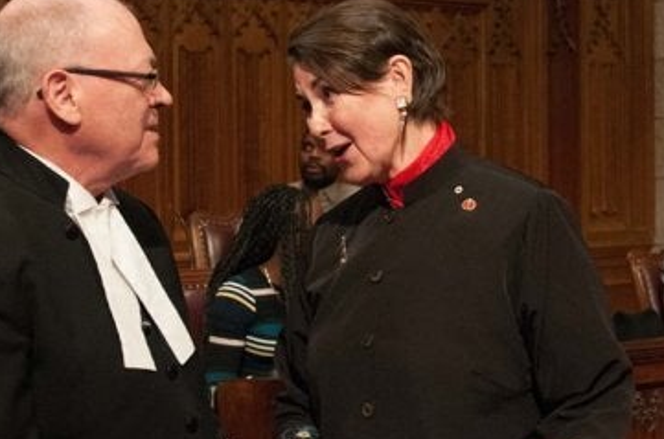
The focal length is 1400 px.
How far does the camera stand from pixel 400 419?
2025 millimetres

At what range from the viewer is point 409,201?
2124 mm

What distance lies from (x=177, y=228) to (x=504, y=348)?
524 centimetres

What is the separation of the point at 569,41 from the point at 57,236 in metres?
6.71

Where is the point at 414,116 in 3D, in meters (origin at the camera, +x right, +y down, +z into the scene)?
(0.13, -0.16, 2.13)

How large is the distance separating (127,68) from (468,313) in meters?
0.60

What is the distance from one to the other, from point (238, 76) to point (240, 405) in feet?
14.4

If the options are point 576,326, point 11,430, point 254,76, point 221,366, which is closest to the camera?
point 11,430

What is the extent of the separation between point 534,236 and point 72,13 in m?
0.72

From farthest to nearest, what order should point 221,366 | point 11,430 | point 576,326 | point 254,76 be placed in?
point 254,76 > point 221,366 > point 576,326 > point 11,430

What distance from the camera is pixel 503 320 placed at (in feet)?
6.61

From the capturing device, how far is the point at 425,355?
6.59 ft

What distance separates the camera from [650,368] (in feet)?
13.8

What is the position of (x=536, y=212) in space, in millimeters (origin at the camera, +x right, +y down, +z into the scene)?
(298, -10, 2033)

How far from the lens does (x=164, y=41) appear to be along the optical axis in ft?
23.5

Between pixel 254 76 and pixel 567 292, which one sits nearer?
pixel 567 292

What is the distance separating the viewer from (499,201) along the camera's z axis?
206 cm

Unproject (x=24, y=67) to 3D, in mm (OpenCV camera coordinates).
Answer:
(-389, -194, 1802)

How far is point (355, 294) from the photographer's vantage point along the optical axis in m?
2.10

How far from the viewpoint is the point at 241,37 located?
7.41 metres

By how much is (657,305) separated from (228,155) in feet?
7.78

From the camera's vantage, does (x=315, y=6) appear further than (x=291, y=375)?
Yes

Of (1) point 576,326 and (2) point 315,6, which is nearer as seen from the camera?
(1) point 576,326
